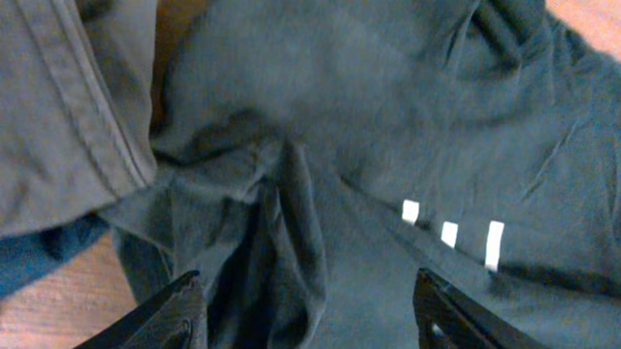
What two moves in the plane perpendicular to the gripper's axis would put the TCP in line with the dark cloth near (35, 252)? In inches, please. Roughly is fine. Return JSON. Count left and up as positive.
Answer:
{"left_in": 4, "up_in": 0}
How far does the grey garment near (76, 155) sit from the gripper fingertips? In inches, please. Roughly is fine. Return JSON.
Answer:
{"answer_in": 3}
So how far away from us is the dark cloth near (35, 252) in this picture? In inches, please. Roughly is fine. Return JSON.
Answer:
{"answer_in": 4}
